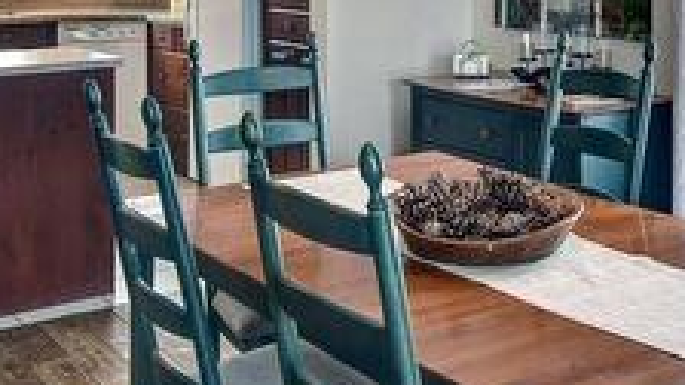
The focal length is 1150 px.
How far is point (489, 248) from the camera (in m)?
2.21
